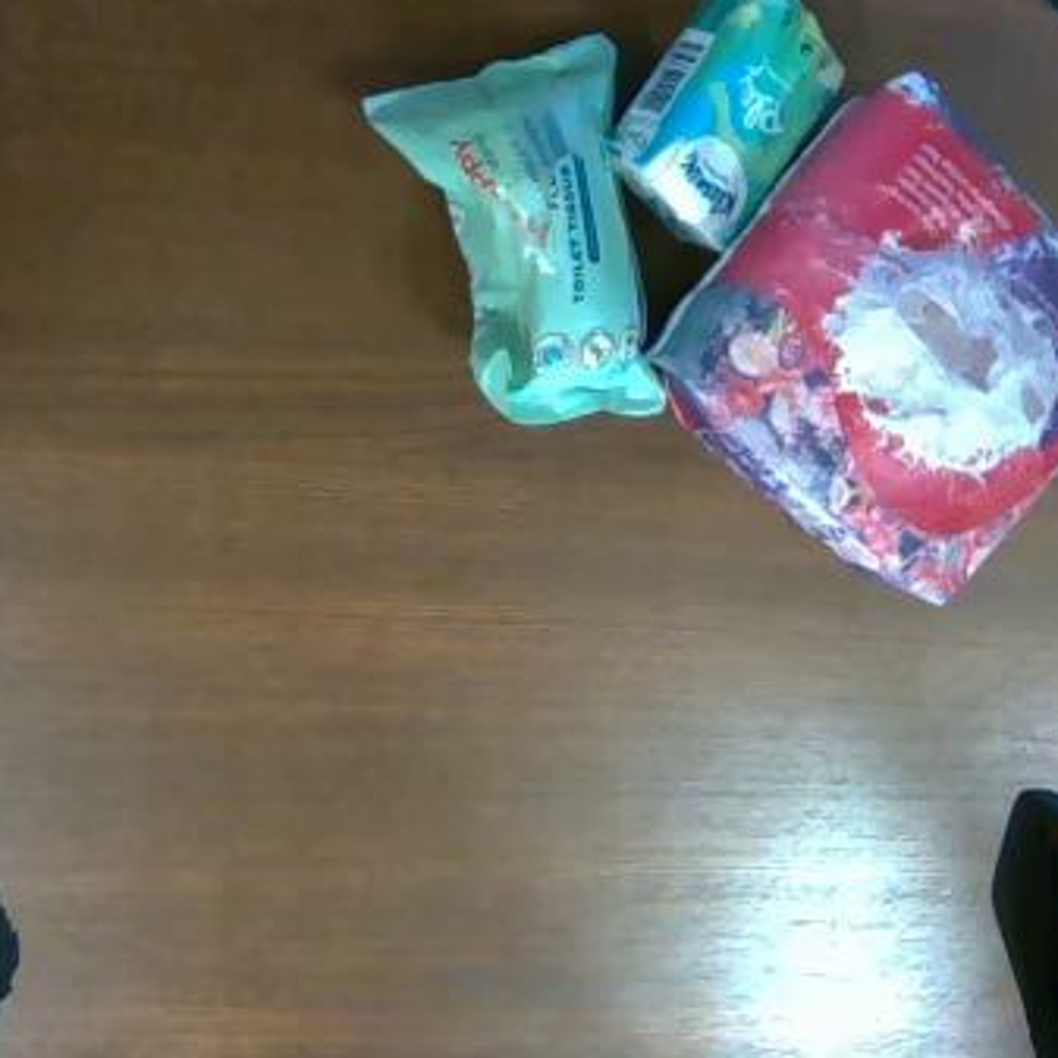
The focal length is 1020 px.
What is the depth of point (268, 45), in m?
0.335
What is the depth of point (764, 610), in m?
0.393
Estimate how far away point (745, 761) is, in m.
0.404
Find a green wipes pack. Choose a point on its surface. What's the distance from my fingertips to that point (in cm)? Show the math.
Where the fingertips would meet: pixel (491, 856), depth ~ 9.5 cm
Green wipes pack: pixel (503, 133), depth ~ 31.1 cm
Ahead = object depth - fingertip depth = 31.1 - 9.5 = 21.6 cm
Right of the fingertips ~ 0.2 cm
Down from the fingertips ~ -14.4 cm
Distance = sqrt(ahead**2 + right**2 + down**2) = sqrt(21.6**2 + 0.2**2 + (-14.4)**2) = 26.0 cm
